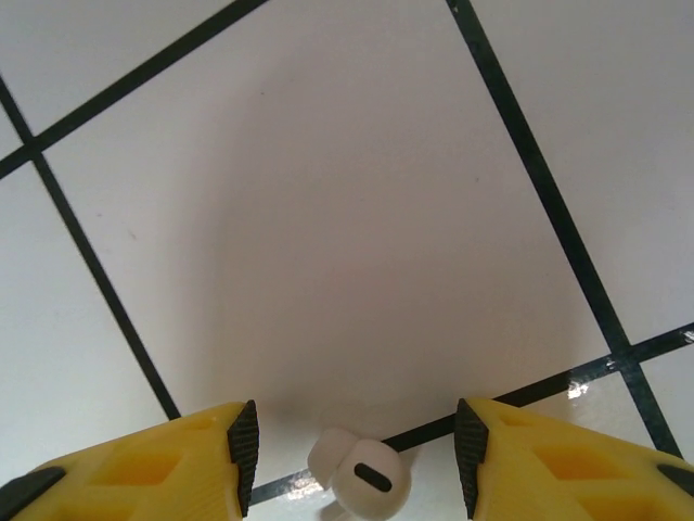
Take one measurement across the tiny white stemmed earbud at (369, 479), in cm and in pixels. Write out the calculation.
True size ≈ 2.4 cm
Opposite edges: (311, 450), (405, 497)
Size in the image = √((405 − 311)² + (497 − 450)²) = 105 px
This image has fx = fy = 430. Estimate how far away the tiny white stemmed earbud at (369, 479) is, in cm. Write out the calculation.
Depth = focal length × true size ÷ size in the image = 430 × 2.4 ÷ 105 = 9.8 cm
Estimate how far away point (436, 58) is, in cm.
8.4
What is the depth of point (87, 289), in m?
0.106
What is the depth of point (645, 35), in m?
0.078
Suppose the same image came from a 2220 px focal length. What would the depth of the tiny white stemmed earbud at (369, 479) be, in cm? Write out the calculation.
Depth = focal length × true size ÷ size in the image = 2220 × 2.4 ÷ 105 = 50.7 cm
